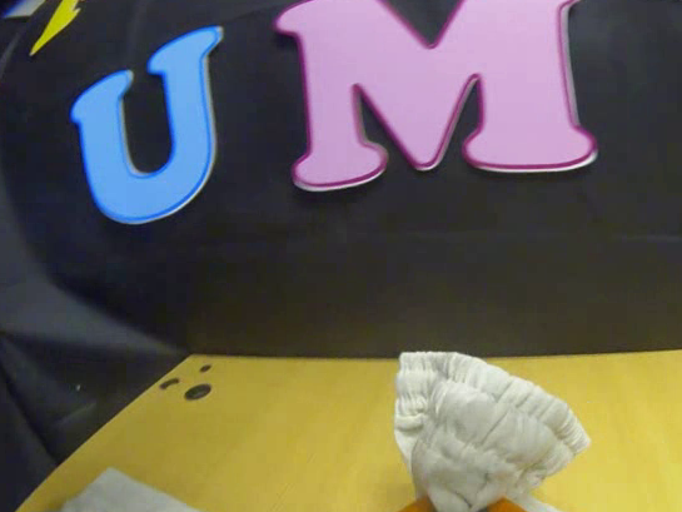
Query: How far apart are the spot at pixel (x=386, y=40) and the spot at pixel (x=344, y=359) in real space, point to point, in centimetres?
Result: 58.8 cm.
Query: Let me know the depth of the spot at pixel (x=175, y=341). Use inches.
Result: 30.7 in.
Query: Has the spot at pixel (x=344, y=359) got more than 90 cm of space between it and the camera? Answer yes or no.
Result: No.
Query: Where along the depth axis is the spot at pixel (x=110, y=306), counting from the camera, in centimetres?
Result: 77.3 cm.
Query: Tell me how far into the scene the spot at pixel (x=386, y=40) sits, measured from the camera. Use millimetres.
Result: 422 mm.
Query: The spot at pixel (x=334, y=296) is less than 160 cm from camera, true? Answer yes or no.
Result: Yes.
